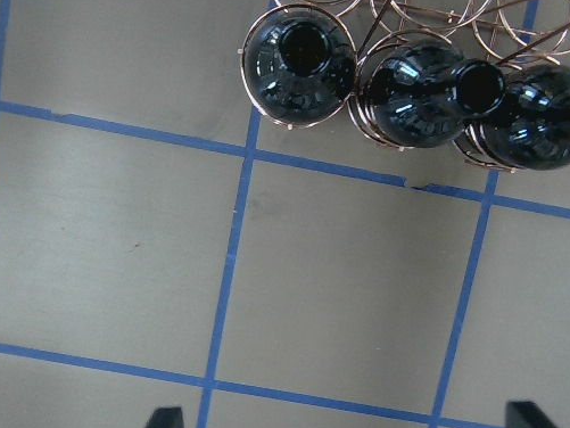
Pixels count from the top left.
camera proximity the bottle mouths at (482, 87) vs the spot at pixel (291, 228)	bottle mouths at (482, 87)
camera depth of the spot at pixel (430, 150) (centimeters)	49.9
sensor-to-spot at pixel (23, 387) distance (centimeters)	54.1
